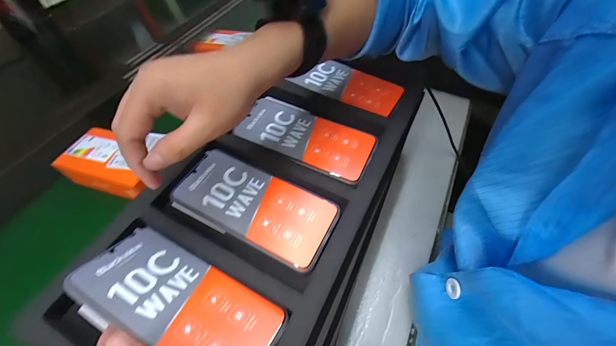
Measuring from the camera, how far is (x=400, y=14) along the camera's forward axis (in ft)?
0.880

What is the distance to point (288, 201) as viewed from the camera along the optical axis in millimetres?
295

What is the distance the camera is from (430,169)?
49.2 centimetres

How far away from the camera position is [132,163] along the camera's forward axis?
205mm

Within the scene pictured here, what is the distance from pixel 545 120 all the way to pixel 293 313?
0.242 meters

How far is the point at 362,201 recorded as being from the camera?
0.928 feet

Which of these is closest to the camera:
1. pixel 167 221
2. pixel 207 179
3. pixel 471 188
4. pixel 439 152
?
pixel 471 188

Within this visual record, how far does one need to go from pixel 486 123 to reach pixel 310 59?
0.529m

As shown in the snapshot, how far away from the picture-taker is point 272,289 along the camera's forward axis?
237mm

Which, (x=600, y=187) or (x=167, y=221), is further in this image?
(x=167, y=221)

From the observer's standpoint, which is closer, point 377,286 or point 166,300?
point 166,300

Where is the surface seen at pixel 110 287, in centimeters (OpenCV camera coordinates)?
(-16.1, 9.3, 22.6)

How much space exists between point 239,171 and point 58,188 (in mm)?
525

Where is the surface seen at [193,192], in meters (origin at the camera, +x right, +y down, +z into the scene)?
(-0.126, 0.022, 0.304)

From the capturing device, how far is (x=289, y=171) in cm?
31.5

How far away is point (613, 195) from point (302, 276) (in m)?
0.227

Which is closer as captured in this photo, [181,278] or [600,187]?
[600,187]

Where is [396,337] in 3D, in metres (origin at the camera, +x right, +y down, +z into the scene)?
(0.112, 0.208, 0.349)

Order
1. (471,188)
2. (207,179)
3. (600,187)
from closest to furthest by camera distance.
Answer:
(600,187) < (471,188) < (207,179)

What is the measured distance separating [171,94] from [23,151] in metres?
2.043

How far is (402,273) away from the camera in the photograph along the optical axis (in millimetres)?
392

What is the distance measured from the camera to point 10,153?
1540 millimetres

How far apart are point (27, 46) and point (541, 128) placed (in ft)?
5.711
